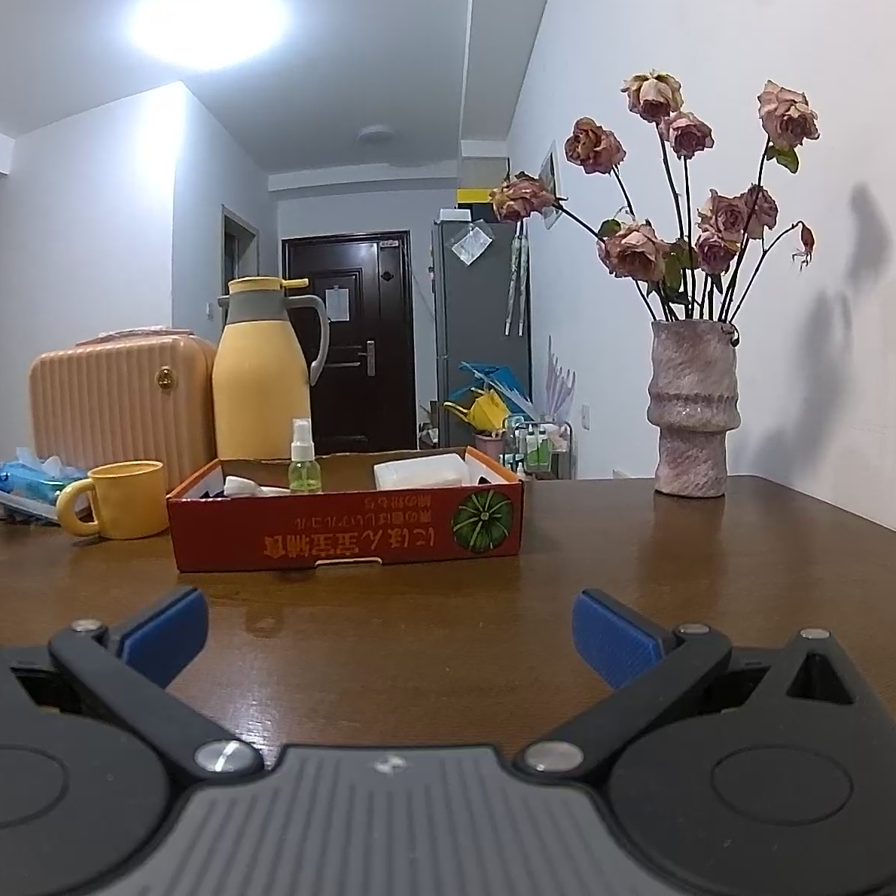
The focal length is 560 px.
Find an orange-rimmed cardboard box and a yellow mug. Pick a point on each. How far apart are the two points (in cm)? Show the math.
Orange-rimmed cardboard box: at (350, 523), depth ≈ 49.7 cm
Yellow mug: at (128, 503), depth ≈ 59.2 cm
Gap across the image ≈ 26.5 cm
Depth gap = 59.2 - 49.7 = 9.5 cm
Distance = √(gap across the image² + depth gap²) = √(26.5² + 9.5²) = 28.2 cm
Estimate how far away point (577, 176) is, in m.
1.87
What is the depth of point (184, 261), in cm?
298.2
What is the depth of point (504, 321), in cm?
321.4
